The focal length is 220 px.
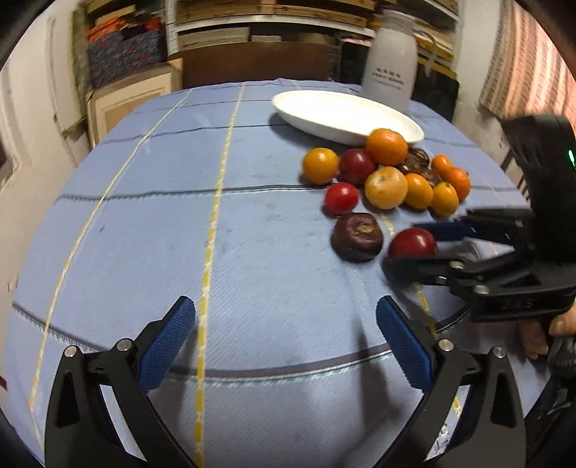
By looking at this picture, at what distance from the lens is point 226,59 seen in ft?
2.851

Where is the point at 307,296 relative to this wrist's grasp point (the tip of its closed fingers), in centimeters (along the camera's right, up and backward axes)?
(1.5, -0.4, -1.0)

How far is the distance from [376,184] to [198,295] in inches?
6.80

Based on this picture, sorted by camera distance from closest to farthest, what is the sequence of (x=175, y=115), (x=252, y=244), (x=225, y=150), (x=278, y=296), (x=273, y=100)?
(x=278, y=296), (x=252, y=244), (x=225, y=150), (x=273, y=100), (x=175, y=115)

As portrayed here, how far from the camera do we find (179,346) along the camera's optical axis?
8.6 centimetres

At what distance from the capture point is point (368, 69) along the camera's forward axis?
0.422 metres

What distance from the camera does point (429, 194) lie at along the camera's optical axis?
0.190 meters

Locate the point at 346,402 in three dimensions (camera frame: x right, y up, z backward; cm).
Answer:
(3.4, -9.2, -9.4)

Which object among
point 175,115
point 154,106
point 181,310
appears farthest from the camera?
point 154,106

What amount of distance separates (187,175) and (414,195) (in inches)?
9.59

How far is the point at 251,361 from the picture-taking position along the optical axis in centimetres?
11.1

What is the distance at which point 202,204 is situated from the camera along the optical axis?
0.639 ft

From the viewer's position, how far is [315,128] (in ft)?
0.810

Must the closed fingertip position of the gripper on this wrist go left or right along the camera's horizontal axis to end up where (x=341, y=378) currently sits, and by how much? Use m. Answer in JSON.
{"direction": "right", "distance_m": 0.032}

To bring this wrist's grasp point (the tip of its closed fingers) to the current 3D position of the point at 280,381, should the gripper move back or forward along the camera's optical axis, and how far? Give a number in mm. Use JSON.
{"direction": "back", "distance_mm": 27}

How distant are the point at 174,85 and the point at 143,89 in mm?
189

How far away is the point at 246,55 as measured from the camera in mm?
876

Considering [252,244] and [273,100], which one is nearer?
[252,244]

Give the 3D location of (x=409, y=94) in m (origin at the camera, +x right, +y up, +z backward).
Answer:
(0.331, 0.379, -0.431)

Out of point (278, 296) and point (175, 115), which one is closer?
point (278, 296)

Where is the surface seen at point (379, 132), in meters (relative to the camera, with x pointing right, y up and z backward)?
(0.098, 0.107, -0.195)

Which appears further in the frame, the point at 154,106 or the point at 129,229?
the point at 154,106

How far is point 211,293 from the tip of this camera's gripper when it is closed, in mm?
49

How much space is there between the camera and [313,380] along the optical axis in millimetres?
104

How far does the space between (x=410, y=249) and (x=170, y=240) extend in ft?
0.605

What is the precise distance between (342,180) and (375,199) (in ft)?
0.165

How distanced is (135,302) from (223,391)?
0.285ft
